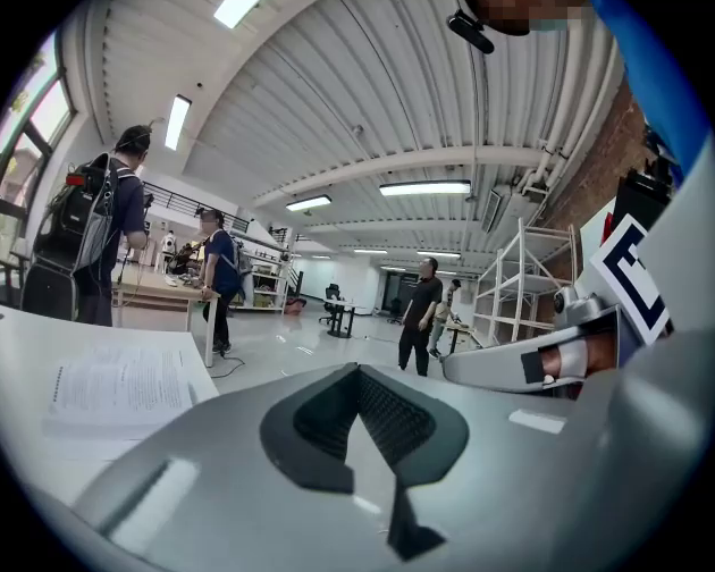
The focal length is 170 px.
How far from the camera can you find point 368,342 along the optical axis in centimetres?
378.9

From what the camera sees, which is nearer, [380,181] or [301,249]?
[380,181]

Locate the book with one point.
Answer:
[117, 385]

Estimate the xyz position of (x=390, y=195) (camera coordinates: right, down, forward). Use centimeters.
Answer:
(63.4, -170.0, 297.4)

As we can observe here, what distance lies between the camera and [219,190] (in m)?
3.16

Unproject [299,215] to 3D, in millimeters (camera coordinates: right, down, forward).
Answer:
(-1686, -2050, 4587)

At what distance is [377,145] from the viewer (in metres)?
1.85

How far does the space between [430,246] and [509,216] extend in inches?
106.09

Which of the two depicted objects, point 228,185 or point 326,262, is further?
point 326,262

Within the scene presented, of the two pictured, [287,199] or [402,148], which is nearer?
[402,148]

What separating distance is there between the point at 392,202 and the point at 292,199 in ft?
7.44

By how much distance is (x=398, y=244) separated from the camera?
523.0cm

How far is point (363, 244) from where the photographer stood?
5.33 meters

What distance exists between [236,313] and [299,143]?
11.975 feet

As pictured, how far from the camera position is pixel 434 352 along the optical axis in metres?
3.64

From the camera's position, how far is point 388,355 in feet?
10.36

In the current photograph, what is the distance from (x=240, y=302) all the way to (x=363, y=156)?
4.02m

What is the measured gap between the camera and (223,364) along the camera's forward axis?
1466 millimetres
